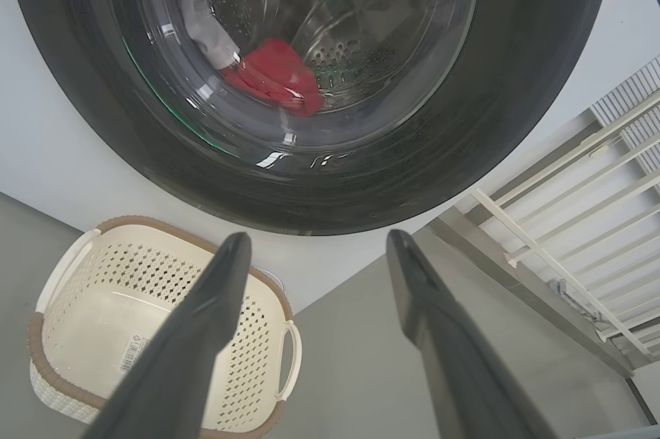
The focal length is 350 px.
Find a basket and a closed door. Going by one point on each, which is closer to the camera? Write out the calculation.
Basket: at (131, 260), depth ≈ 48.8 cm
Closed door: at (526, 77), depth ≈ 31.2 cm
Depths: 31.2 < 48.8
Closer to the camera: closed door
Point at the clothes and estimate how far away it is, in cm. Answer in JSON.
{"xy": [275, 77], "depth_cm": 44.7}
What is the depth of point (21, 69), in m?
0.359
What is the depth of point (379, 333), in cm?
84.2
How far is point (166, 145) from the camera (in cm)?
36.6
